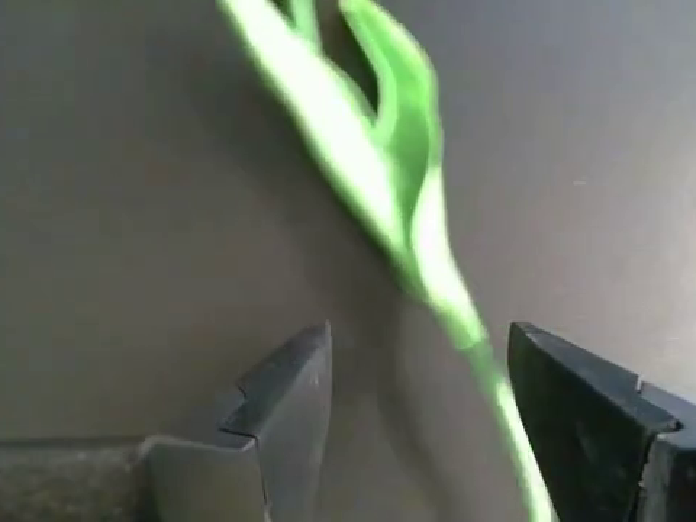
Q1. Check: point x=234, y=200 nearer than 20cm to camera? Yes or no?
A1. yes

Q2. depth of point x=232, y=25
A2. The picture puts point x=232, y=25 at a depth of 13.5cm.

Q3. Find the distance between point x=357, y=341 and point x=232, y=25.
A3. Measured in 3D, the distance from point x=357, y=341 to point x=232, y=25 is 9.4cm.

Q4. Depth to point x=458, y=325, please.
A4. Measured from the camera, point x=458, y=325 is 12.5cm away.

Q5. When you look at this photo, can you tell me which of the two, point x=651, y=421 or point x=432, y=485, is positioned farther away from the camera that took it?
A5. Comparing point x=432, y=485 and point x=651, y=421, the more distant object is point x=432, y=485.

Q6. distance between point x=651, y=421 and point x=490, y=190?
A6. In the real scene, point x=651, y=421 and point x=490, y=190 are separated by 8.3cm, point to point.

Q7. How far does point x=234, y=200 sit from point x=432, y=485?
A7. The distance from point x=432, y=485 to point x=234, y=200 is 9.0cm.

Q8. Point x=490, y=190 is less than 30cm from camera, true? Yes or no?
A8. yes

